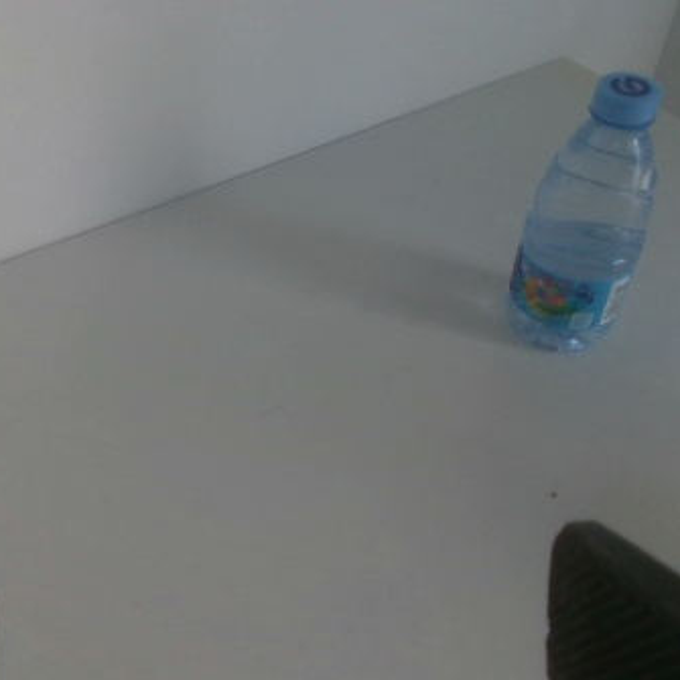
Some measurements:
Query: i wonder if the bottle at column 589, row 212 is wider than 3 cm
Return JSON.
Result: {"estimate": true}
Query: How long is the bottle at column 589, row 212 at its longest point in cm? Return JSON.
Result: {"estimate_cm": 15.9}
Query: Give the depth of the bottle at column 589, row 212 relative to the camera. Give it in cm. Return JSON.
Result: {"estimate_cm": 48.8}
